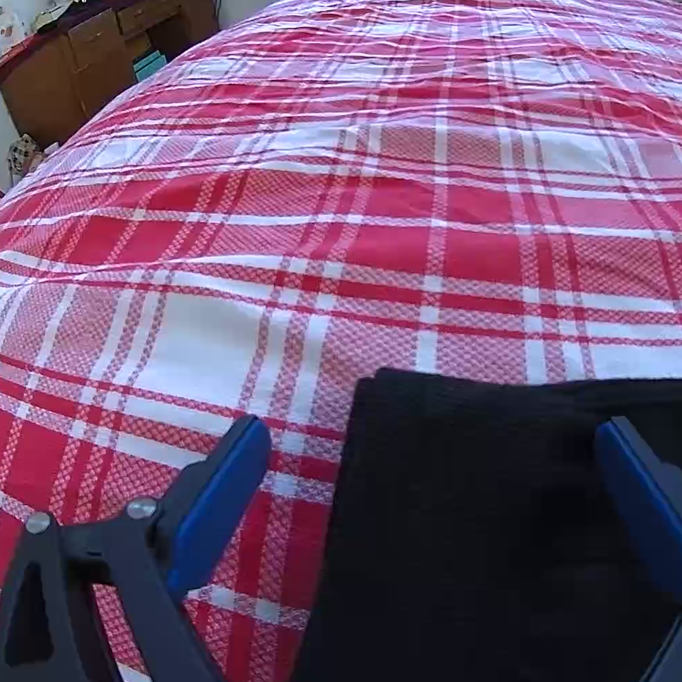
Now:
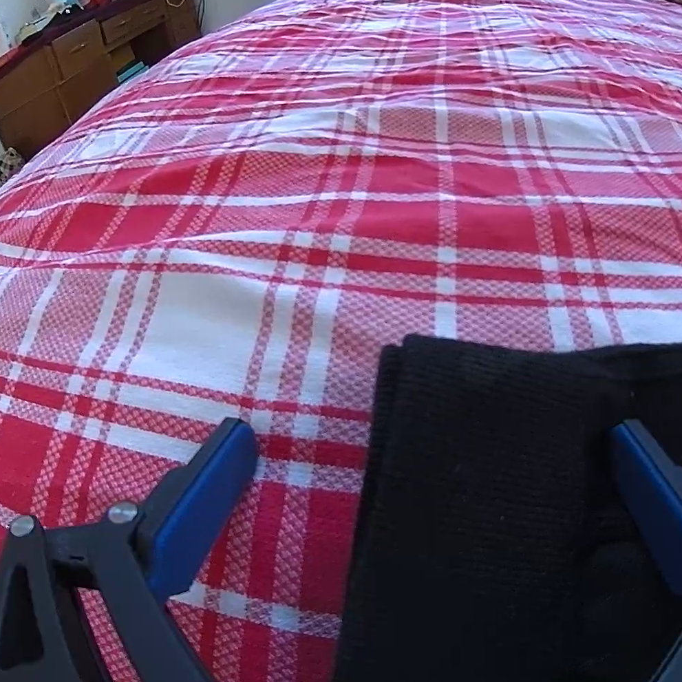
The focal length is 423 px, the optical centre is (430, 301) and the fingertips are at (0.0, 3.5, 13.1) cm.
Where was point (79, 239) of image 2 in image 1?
[91, 253]
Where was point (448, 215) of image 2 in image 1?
[437, 243]
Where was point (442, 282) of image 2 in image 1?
[426, 311]
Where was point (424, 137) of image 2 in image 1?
[423, 158]
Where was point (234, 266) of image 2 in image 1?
[233, 290]
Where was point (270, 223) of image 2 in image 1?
[268, 244]
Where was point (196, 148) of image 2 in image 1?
[203, 162]
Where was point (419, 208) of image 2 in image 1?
[411, 234]
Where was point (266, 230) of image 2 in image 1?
[264, 253]
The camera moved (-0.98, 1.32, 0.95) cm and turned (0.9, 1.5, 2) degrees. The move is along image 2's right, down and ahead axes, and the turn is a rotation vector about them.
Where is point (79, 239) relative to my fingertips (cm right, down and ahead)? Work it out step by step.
Same point in image 1: (91, 253)
Lens distortion: too large to triangulate
Estimated depth ≈ 15.2 cm
Right of the camera ≈ -17.2 cm
Down from the camera ≈ -3.0 cm
From the fingertips = (right, down, depth) - fingertips = (-17.2, -3.0, 15.2) - (0.0, 3.5, 13.1) = (-17.2, -6.5, 2.1) cm
Is that point where the fingertips would close? no
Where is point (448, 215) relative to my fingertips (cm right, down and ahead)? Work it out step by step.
Same point in image 1: (437, 243)
Lens distortion: small
With the camera's turn undone = (437, 243) rotated by (-0.9, -1.5, -2) degrees = (424, 250)
Shift in y = 250 - 215 = 35 px
Pixels from centre = 250 - 301 = -51 px
Depth = (focal length · move down - pixels from centre · move ahead) / shift = (423 · 1.32 - (-51) · 0.95) / 35 = (558.36 - (-48.45)) / 35 = 606.81 / 35 = 17.3 cm
Right of the camera = (x - centre x) · depth / focal length = (448 - 430) · 17.3 / 423 = 0.7 cm
Down from the camera = (y - centre y) · depth / focal length = (215 - 301) · 17.3 / 423 = -3.5 cm
From the fingertips = (right, down, depth) - fingertips = (0.7, -3.5, 17.3) - (0.0, 3.5, 13.1) = (0.7, -7.0, 4.2) cm
Is that point where the fingertips would close? no
